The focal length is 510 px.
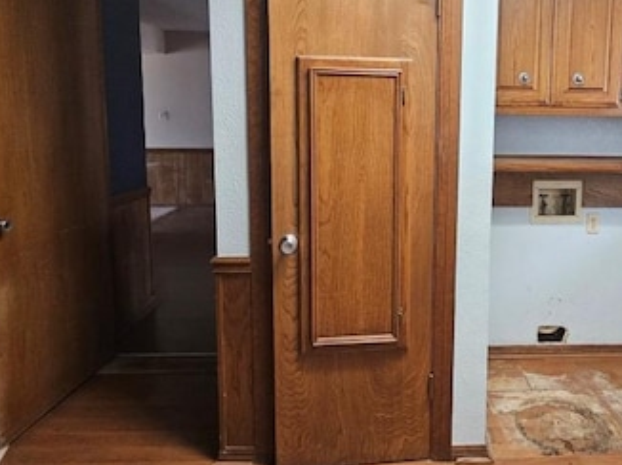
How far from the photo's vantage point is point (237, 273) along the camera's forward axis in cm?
196

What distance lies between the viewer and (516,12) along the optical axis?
2.14 metres

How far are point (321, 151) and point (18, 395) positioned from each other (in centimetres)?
162

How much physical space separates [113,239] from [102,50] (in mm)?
1010

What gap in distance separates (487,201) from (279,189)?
0.74 metres

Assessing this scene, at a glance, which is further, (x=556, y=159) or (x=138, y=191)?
(x=138, y=191)

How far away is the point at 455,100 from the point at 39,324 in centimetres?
198

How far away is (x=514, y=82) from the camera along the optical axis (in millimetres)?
2200

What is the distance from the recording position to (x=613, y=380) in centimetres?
244

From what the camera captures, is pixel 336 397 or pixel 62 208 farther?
pixel 62 208

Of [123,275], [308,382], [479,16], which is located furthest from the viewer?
[123,275]

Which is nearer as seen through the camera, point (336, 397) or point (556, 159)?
point (336, 397)

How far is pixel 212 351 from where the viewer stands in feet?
10.1

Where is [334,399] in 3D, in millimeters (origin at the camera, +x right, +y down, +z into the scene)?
(109, 600, 1987)

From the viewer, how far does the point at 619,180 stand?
245cm

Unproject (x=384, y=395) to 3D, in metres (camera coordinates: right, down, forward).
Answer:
(0.29, 0.59, 1.97)

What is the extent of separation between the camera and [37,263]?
2429mm

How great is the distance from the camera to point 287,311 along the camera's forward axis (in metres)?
1.92

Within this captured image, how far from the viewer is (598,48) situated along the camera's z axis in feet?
6.95

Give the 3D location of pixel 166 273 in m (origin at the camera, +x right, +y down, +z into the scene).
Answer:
(-1.12, 0.30, 4.57)

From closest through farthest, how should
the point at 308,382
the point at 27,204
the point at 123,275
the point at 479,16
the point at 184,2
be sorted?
the point at 479,16 < the point at 308,382 < the point at 27,204 < the point at 123,275 < the point at 184,2

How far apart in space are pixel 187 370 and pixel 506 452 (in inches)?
64.9

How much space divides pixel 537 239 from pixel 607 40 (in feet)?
3.49
